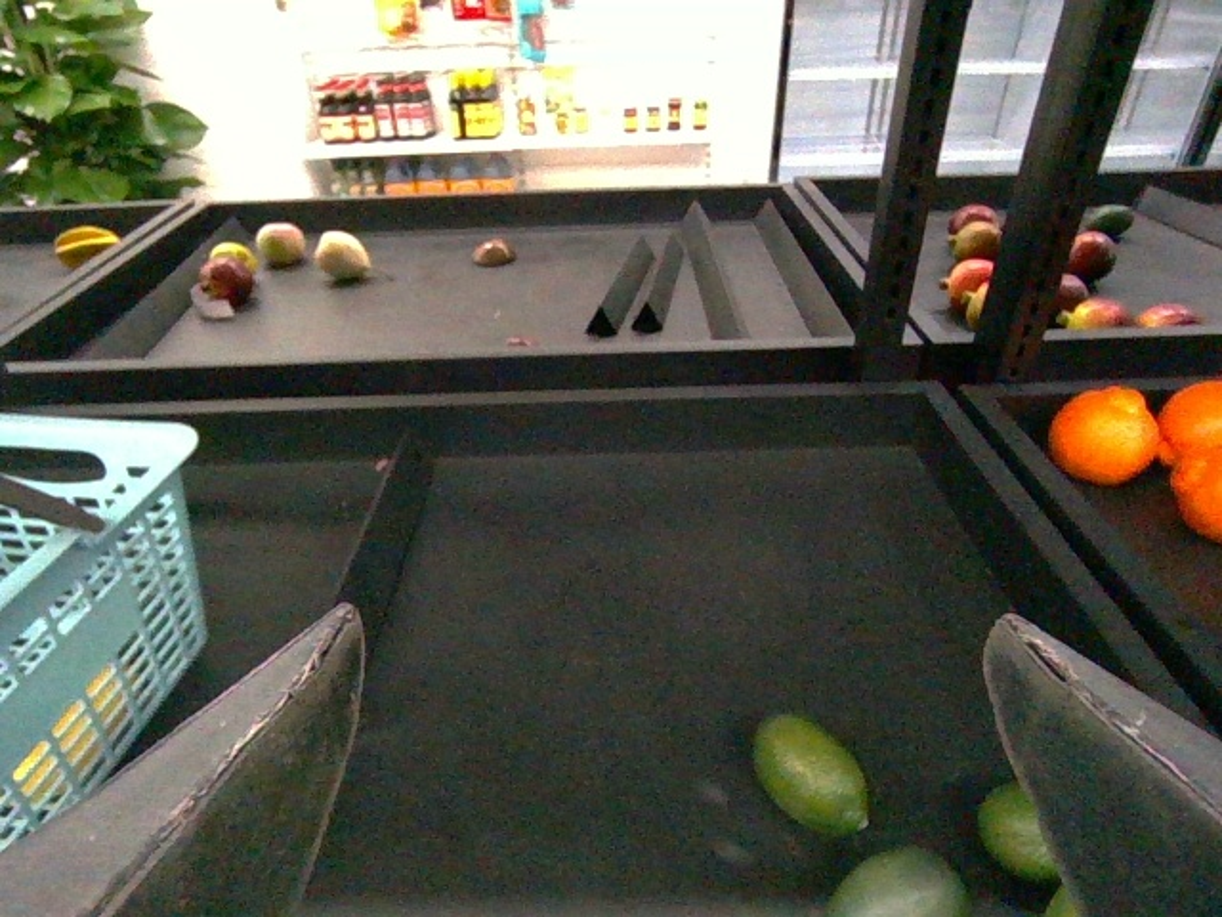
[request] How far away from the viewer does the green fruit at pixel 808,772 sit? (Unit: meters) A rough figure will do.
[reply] The green fruit at pixel 808,772 has a depth from the camera of 0.48 m.
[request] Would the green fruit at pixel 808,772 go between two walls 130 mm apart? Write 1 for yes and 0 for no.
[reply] 1
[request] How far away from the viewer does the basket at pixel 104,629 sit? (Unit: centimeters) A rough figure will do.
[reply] In camera coordinates, the basket at pixel 104,629 has a depth of 48 cm.
